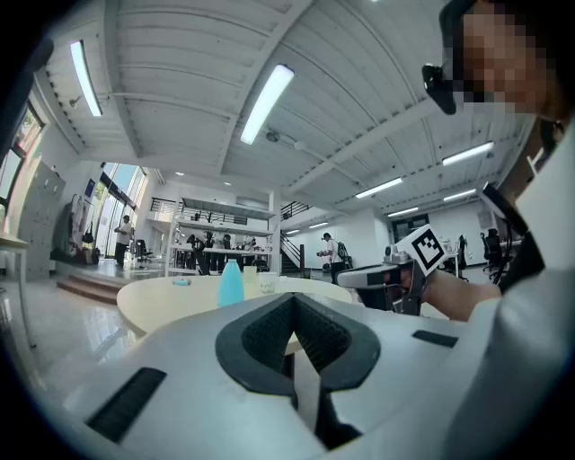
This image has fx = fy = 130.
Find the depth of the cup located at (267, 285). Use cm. About 50.2 cm from the camera.
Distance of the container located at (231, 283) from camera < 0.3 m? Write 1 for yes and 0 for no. 0
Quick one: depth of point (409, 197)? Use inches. The camera is 151.1 in from point (409, 197).
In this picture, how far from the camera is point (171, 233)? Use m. Its depth is about 1.736 m.
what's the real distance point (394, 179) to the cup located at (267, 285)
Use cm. About 329.7 cm, straight-line.
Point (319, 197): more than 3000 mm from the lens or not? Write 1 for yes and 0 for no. 1
